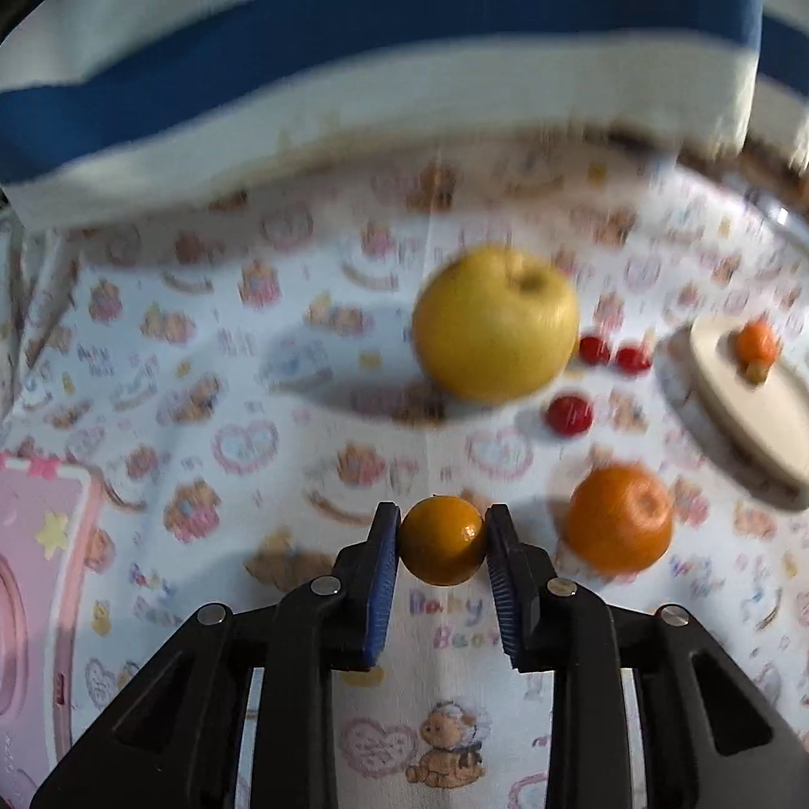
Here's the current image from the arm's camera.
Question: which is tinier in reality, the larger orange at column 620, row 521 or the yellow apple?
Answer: The larger orange

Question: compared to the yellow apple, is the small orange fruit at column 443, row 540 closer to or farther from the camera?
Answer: Closer

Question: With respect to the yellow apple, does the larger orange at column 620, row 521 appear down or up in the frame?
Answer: Down

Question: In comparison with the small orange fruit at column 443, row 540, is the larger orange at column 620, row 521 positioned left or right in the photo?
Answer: Right

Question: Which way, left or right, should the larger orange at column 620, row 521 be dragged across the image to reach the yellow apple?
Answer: Left

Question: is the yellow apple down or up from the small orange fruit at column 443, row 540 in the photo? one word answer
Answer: Up

